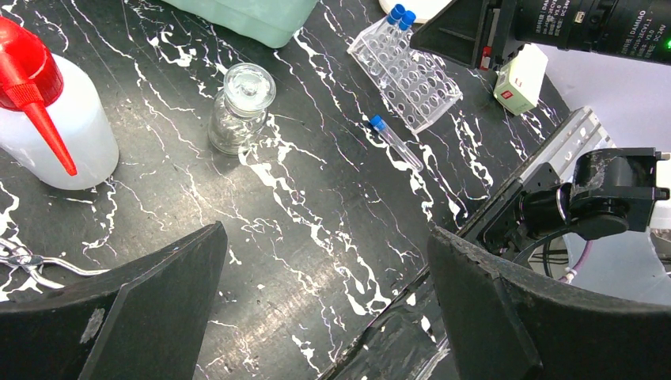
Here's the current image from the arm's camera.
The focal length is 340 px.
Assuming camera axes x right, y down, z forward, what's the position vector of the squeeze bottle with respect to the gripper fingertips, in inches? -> [-4.7, -1.7, 0.1]
